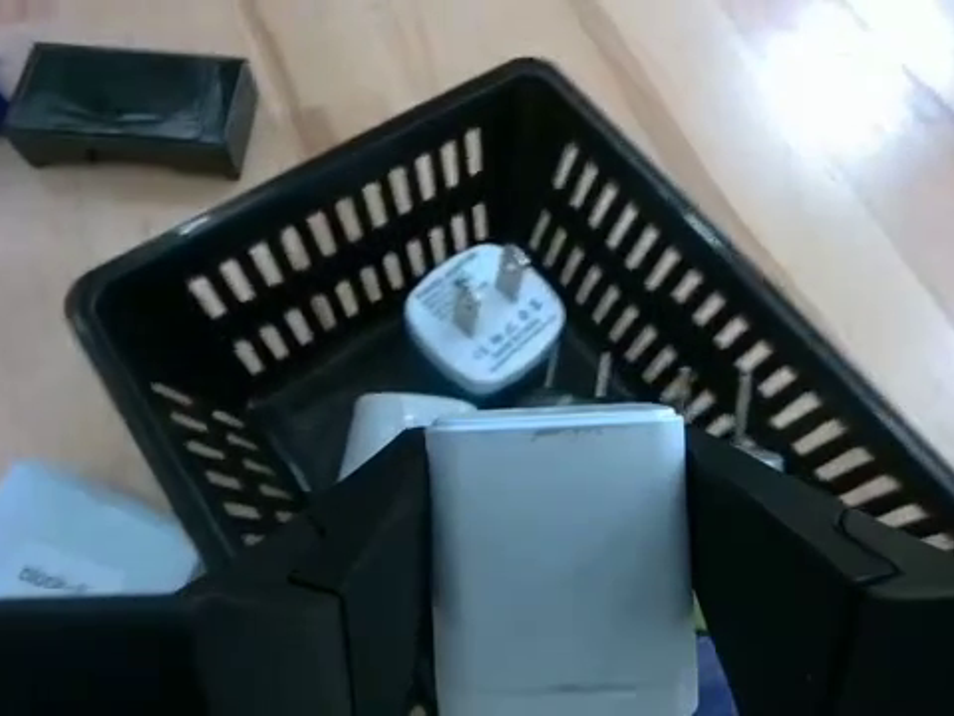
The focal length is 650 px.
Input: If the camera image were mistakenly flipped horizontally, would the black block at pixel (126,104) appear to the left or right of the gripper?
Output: right
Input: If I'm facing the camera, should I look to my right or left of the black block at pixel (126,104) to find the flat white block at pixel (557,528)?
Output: left
